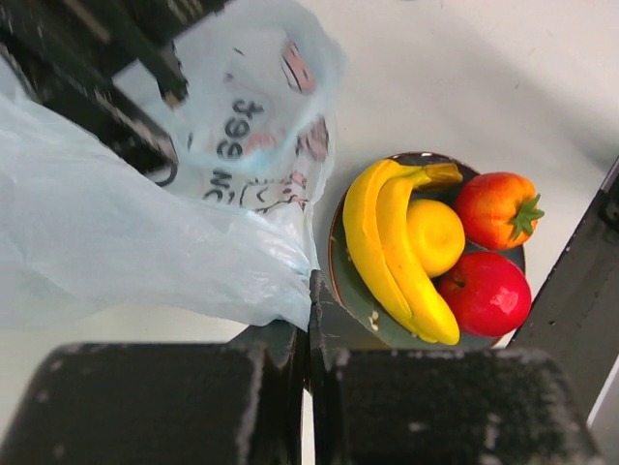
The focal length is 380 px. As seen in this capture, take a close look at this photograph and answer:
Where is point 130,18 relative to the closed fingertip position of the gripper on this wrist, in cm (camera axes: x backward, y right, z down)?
(-2.1, -8.1, -11.6)

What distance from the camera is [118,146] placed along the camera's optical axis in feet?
0.613

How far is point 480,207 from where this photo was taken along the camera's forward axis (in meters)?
0.340

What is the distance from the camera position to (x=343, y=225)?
336 mm

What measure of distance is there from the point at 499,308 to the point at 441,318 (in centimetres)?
5.5

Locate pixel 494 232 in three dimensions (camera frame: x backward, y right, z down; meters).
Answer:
(-0.338, 0.164, -0.003)

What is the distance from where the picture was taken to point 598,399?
1.376ft

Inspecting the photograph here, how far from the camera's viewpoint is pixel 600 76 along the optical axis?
0.500 m

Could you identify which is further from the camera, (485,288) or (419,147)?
(419,147)

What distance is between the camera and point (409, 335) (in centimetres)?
36.6

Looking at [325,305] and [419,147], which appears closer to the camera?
[325,305]

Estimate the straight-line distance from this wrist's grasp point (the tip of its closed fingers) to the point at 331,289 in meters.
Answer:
0.201

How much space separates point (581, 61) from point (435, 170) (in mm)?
336

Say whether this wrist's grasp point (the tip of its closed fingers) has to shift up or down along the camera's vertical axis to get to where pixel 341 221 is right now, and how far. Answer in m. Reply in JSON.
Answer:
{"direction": "up", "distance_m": 0.031}

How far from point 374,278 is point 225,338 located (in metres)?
0.145

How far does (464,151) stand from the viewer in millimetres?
432

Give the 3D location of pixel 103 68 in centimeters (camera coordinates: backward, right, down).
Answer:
(-16.6, -9.3, -7.4)

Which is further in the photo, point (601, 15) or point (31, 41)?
point (601, 15)

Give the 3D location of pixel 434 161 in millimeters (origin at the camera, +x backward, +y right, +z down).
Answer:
(-389, 126, -76)

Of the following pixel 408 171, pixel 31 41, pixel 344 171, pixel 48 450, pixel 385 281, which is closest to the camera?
pixel 48 450

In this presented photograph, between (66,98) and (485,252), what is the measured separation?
340 mm

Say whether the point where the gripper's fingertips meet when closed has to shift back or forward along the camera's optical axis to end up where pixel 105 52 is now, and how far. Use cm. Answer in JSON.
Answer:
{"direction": "forward", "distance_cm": 2.1}

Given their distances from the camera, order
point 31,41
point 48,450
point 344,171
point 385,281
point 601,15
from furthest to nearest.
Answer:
1. point 601,15
2. point 344,171
3. point 385,281
4. point 31,41
5. point 48,450

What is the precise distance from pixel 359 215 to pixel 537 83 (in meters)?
0.339

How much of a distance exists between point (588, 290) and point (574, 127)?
205mm

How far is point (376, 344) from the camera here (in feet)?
0.263

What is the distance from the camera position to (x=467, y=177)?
39.3 cm
